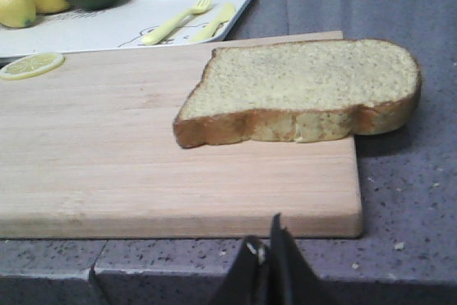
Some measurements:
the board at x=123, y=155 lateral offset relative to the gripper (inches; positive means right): -3
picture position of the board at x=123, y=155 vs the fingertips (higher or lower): higher
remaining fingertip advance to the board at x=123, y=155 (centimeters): 13
